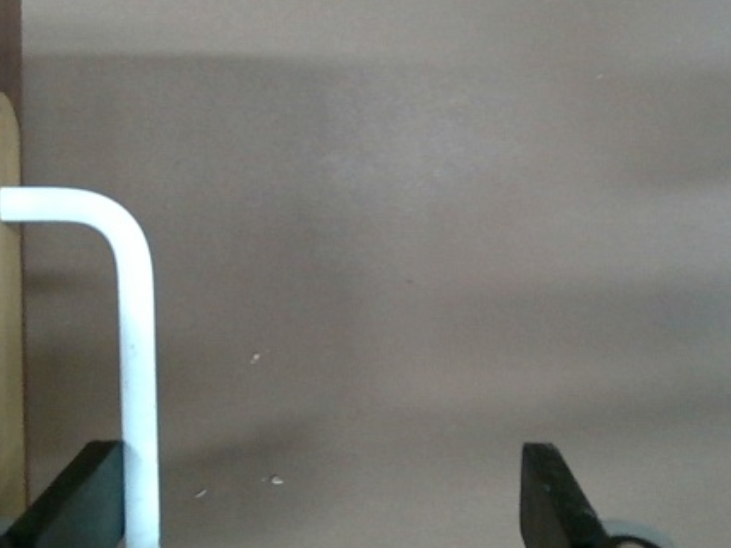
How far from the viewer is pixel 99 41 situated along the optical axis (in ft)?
0.908

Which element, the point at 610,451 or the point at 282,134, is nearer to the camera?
the point at 282,134

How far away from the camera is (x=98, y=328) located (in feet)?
0.923

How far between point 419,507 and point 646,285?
154 mm

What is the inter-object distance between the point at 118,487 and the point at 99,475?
0.010m

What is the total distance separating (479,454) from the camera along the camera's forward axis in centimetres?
31.4

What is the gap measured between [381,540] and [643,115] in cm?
24.0

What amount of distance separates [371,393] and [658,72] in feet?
0.701

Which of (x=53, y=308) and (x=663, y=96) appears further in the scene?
(x=663, y=96)

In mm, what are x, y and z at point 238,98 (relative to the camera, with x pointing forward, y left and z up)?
(288, 56, 78)

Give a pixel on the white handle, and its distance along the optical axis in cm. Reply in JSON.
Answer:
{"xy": [137, 396], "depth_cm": 14.1}

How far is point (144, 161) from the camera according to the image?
11.10 inches

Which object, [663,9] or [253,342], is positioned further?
[663,9]

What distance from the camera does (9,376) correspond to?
14.6cm

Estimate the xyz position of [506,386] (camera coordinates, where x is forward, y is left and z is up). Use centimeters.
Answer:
(31.6, -6.6, -5.3)

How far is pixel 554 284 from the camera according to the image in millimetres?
319

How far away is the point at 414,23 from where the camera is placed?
0.989 ft

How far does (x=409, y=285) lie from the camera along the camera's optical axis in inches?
12.01
